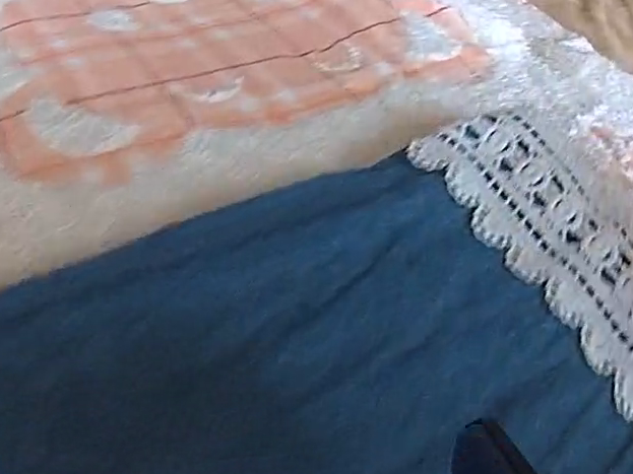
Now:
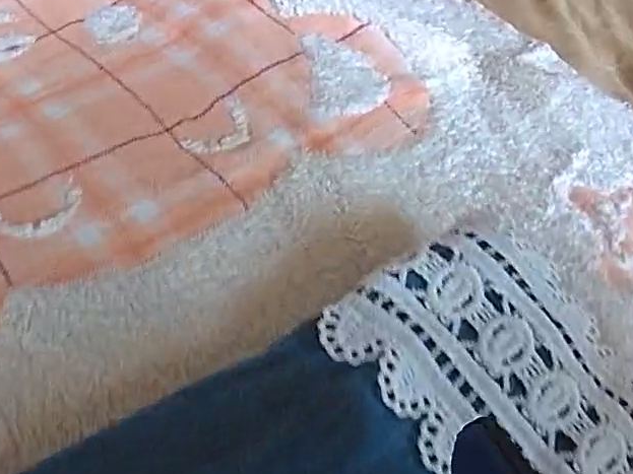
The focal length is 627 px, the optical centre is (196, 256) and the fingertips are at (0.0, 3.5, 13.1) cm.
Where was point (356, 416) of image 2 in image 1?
[430, 196]
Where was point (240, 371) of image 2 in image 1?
[352, 172]
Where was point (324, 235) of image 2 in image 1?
[411, 122]
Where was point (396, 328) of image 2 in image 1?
[458, 155]
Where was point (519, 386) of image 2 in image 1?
[540, 200]
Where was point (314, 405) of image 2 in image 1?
[402, 188]
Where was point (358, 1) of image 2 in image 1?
out of view
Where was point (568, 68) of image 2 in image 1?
[596, 52]
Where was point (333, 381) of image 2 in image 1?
[416, 177]
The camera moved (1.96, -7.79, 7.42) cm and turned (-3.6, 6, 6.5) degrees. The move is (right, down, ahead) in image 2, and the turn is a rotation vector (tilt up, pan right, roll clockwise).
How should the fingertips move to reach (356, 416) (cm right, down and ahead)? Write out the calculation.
In image 1: (430, 196)
Lens distortion: noticeable, but triangulation still works here
Without the rotation = (430, 196) rotated by (3.6, -6, -6.5) degrees = (349, 137)
Parallax in y = 137 − 416 = -279 px
Pixels from centre = 137 − 256 = -119 px
Depth = (focal length × move down − pixels from centre × move ahead) ÷ parallax = (627 × (-7.79) − (-119) × 7.42) ÷ (-279) = (-4884.33 − (-882.98)) ÷ (-279) = -4001.35 ÷ (-279) = 14.3 cm
Right of the camera ≈ 3.8 cm
Down from the camera ≈ 3.8 cm
From the fingertips = (right, down, depth) − fingertips = (3.8, 3.8, 14.3) − (0.0, 3.5, 13.1) = (3.8, 0.3, 1.2) cm
Would closing now pinch that exact spot? maybe
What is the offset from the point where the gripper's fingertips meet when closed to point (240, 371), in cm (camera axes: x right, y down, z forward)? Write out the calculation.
In image 1: (352, 172)
Lens distortion: small
Without the rotation = (352, 172) rotated by (3.6, -6, -6.5) degrees = (273, 120)
Parallax in y = 120 − 371 = -251 px
Pixels from centre = 120 − 256 = -136 px
Depth = (focal length × move down − pixels from centre × move ahead) ÷ parallax = (627 × (-7.79) − (-136) × 7.42) ÷ (-251) = (-4884.33 − (-1009.12)) ÷ (-251) = -3875.21 ÷ (-251) = 15.4 cm
Right of the camera = (x − centre x) × depth ÷ focal length = (240 − 196) × 15.4 ÷ 627 = 1.1 cm
Down from the camera = (y − centre y) × depth ÷ focal length = (371 − 256) × 15.4 ÷ 627 = 2.8 cm
From the fingertips = (right, down, depth) − fingertips = (1.1, 2.8, 15.4) − (0.0, 3.5, 13.1) = (1.1, -0.7, 2.3) cm
Would closing now pinch that exact spot? no
